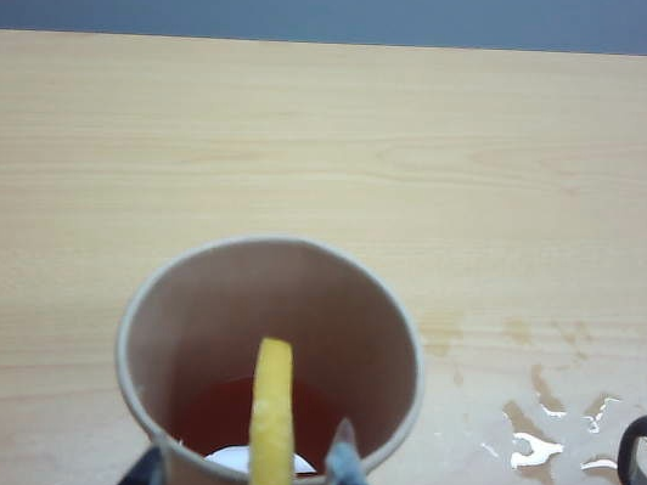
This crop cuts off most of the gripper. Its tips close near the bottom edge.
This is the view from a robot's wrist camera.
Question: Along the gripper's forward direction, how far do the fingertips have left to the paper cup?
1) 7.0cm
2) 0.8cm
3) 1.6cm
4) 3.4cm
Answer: 1

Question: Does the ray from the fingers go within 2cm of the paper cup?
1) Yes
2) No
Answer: 2

